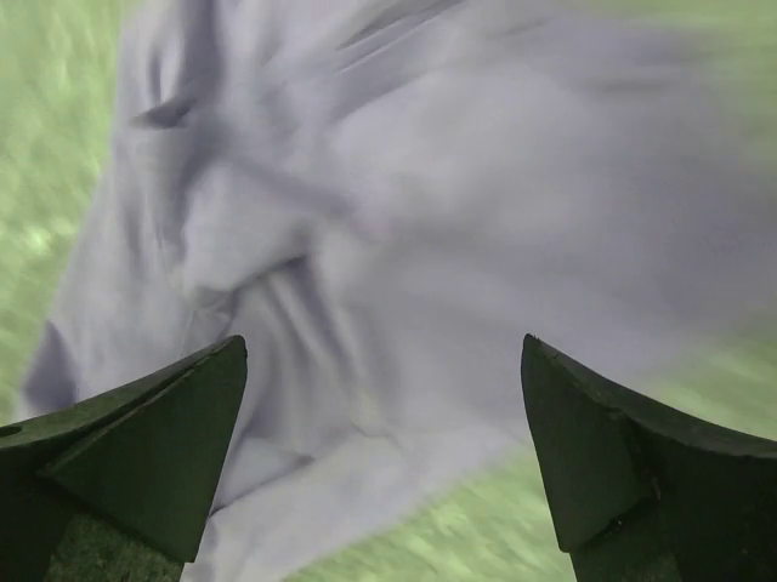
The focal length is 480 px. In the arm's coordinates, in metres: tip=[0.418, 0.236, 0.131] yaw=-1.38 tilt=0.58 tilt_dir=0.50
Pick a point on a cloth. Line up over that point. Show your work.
Cloth: pixel (376, 188)
Going straight down, the gripper lands at: (430, 261)
Gap right in the picture ≈ -0.028 m
Gap up in the picture ≈ 0.037 m
Picture right, in the arm's axes = (cos(yaw), sin(yaw)) = (cos(-1.38), sin(-1.38)) = (0.190, -0.982)
Picture up, in the arm's axes = (-sin(yaw), cos(yaw)) = (0.982, 0.190)
Move = gap right × picture right + gap up × picture up = -0.028 × (0.190, -0.982) + 0.037 × (0.982, 0.190) = (0.031, 0.035) m
New position = tip + move = (0.418, 0.236) + (0.031, 0.035) = (0.449, 0.271) m
Distance to move = √(0.031² + 0.035²) = 0.047 m
Lined up already (within 0.02 m)? 0.047 ≥ 0.02, so no
